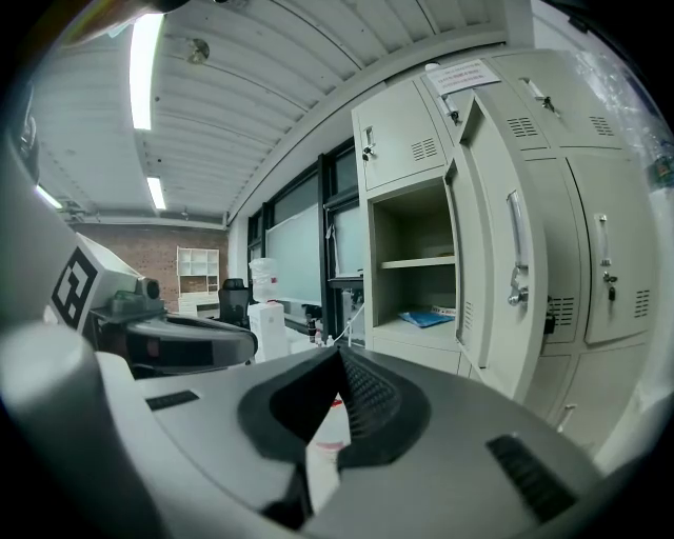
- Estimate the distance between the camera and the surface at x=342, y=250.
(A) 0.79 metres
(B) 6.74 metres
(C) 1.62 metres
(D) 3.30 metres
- C
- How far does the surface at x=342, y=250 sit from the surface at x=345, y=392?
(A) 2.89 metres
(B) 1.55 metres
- B
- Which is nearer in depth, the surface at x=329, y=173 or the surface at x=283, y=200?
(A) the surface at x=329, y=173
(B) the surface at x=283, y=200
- A
